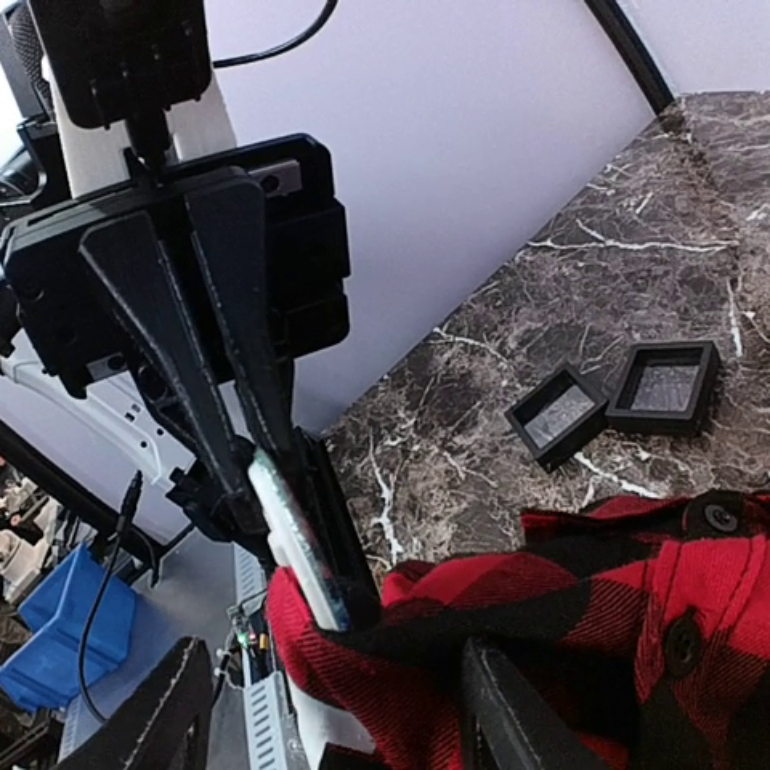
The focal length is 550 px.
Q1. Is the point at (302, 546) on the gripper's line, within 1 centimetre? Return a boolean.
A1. false

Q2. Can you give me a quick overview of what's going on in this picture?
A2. A robot gripper with black fingers is close to some red and black checked cloth with dark buttons, and another black gripper is holding a thin, pale object near it. Two small black square frames rest on a dark marbled surface with white veins. A blue bin and assorted clutter can be seen off to the lower left, beyond the table.

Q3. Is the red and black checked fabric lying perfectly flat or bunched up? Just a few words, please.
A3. Bunched up, with folds.

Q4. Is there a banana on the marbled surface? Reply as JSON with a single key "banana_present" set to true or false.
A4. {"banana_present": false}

